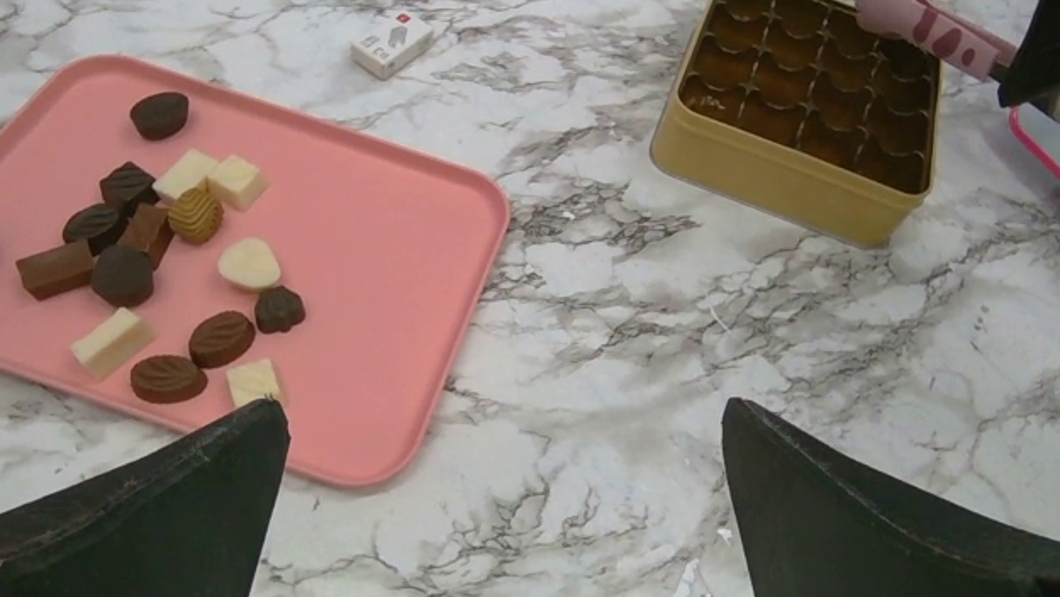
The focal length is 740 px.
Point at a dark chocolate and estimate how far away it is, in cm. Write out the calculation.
Location: (124, 284)
Edges: (96, 267), (154, 287)
Span in the image = √((154 - 96)² + (287 - 267)²) = 61 px
Actual span ≈ 3.1 cm
Distance from the camera = focal length × actual span / span in the image = 740 × 3.1 / 61 = 37.6 cm
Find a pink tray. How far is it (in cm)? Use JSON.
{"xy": [379, 219], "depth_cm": 46.2}
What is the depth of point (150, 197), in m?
0.435
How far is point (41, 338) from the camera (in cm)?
38.9
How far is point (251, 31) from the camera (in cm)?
52.9
